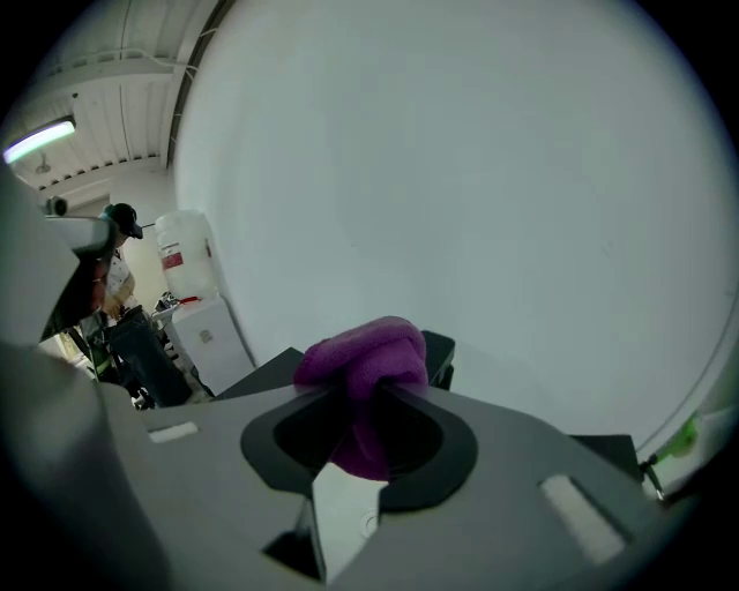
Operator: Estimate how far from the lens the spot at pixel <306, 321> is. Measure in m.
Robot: Close to 0.377 m.
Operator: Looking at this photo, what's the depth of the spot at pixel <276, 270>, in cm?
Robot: It's roughly 37.2 cm from the lens.
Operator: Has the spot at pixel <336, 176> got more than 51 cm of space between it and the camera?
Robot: no
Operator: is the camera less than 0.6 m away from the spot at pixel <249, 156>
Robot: yes
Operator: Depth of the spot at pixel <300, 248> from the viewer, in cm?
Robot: Looks like 29.7 cm.
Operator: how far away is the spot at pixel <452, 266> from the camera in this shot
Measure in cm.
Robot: Looks like 18.1 cm.
